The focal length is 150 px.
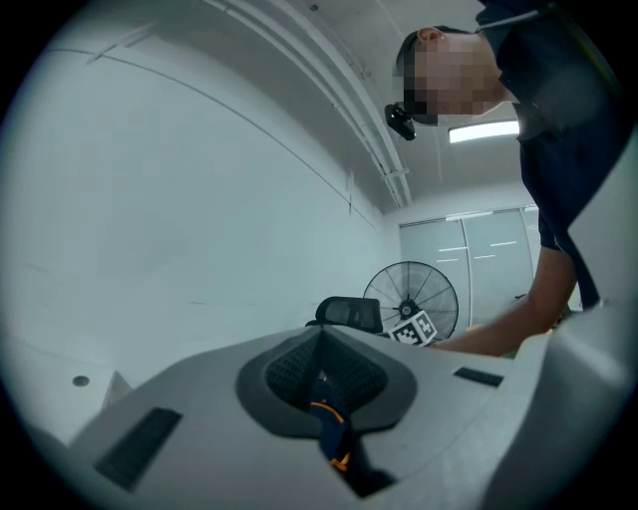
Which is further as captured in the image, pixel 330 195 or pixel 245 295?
pixel 330 195

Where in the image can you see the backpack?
(333, 438)

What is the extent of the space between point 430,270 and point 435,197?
2148 mm

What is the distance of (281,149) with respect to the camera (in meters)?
0.930

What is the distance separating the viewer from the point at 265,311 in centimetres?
76.3

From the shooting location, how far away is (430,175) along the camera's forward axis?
2375 mm

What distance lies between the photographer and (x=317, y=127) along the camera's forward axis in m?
1.330

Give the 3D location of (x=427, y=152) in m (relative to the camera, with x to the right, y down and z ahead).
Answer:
(2.077, -1.959, 2.232)

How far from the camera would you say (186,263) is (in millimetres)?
495

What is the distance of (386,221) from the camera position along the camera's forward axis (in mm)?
2724

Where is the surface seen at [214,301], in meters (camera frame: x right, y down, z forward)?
(-0.467, 0.214, 0.568)

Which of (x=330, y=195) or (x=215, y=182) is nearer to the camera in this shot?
(x=215, y=182)

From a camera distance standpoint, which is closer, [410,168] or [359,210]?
[359,210]

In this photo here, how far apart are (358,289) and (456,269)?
1698 millimetres

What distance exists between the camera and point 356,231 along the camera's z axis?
172.1 centimetres

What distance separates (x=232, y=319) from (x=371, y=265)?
1.785m

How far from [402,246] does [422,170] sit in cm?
167.8

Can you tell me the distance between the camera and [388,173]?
1.807 meters
